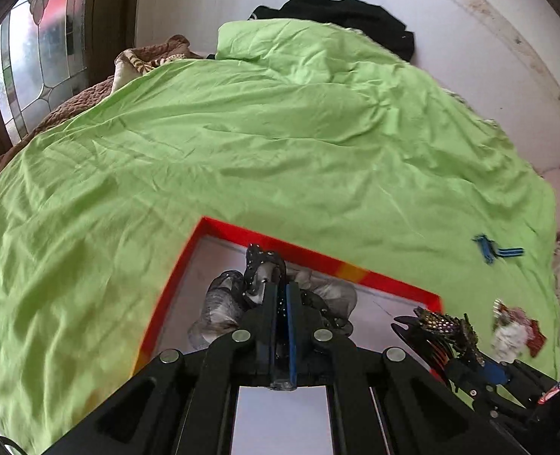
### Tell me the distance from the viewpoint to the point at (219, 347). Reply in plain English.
Maybe 63 mm.

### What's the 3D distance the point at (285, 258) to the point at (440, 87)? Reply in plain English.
approx 501 mm

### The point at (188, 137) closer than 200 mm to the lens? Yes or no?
No.

